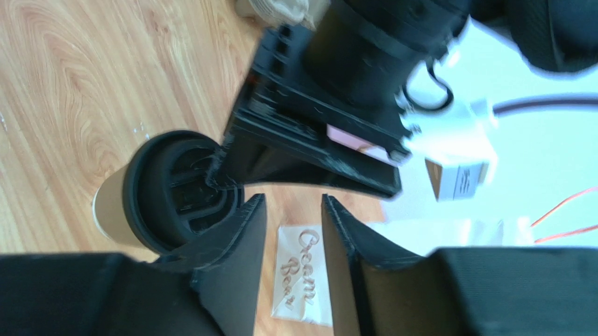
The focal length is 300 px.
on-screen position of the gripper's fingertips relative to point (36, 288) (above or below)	above
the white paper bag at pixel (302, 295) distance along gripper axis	24 mm
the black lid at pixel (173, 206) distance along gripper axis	13 mm
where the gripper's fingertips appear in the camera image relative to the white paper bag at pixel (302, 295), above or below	above
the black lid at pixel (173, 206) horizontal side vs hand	left
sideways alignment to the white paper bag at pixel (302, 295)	right 9 mm
